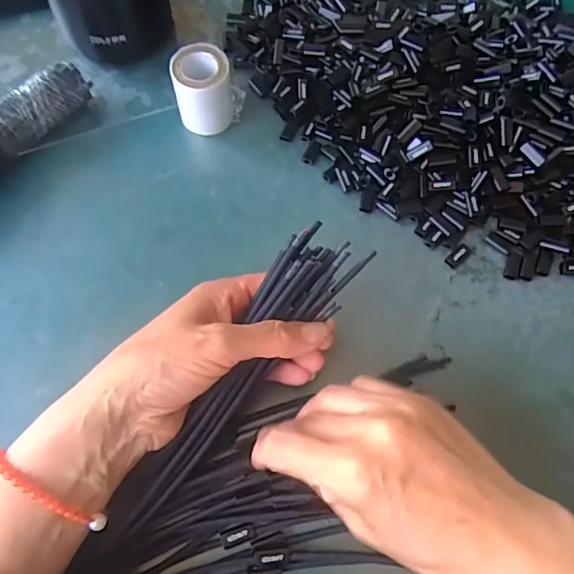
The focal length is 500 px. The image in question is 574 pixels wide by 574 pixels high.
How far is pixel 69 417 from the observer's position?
235 millimetres

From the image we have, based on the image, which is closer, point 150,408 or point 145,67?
point 150,408

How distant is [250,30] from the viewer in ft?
1.366

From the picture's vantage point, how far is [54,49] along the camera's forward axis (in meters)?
0.426

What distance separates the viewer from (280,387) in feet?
1.042

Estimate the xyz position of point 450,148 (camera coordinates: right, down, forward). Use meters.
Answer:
(0.120, -0.102, 0.368)

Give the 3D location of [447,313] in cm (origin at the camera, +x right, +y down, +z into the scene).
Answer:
(11.0, 1.8, 34.5)

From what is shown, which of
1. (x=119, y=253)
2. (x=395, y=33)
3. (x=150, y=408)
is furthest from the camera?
(x=395, y=33)

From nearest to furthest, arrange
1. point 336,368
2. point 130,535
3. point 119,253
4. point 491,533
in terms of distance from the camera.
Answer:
1. point 491,533
2. point 130,535
3. point 336,368
4. point 119,253

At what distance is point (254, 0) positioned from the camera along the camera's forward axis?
1.448 ft

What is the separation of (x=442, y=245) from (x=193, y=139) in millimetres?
207

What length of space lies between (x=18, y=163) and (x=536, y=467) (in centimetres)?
41.4

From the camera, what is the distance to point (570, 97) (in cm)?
37.4

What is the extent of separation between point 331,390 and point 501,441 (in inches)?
5.02

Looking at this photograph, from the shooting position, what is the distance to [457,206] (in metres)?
0.362

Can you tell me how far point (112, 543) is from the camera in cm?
27.2

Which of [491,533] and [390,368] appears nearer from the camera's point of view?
[491,533]

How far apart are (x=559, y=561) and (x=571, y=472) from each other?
0.112m

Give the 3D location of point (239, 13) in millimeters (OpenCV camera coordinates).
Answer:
(-42, -239, 439)

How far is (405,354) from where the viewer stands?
0.330m

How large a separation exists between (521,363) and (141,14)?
0.389 meters

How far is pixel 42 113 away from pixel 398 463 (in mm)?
343
